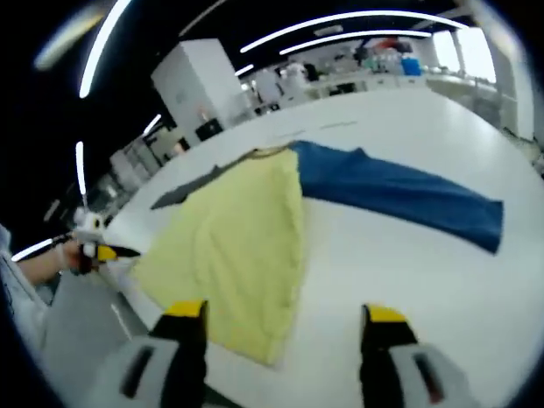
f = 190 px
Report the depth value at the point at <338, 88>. About 397.0 cm
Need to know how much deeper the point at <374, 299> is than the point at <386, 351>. About 6.7 cm
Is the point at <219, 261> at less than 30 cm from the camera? Yep
